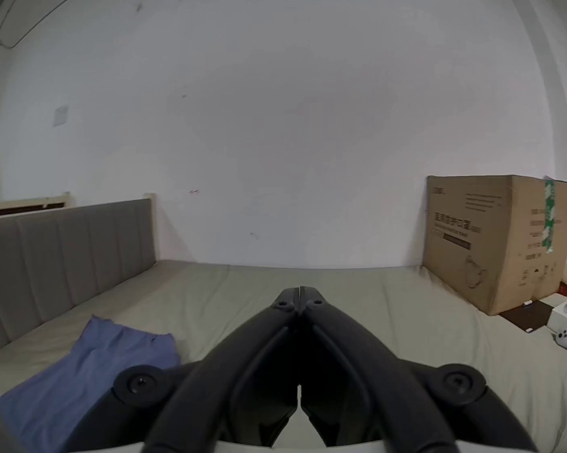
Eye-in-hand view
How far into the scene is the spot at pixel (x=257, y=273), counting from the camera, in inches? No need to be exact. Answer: Roughly 44 inches.
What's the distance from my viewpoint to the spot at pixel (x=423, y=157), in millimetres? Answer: Roughly 1036 millimetres.
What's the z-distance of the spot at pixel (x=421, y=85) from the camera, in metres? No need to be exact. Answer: Roughly 0.95 metres.
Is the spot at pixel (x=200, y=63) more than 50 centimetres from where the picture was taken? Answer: Yes.
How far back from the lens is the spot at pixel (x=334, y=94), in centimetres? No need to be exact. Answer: Roughly 102 centimetres.
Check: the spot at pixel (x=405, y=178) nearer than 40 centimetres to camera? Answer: No.
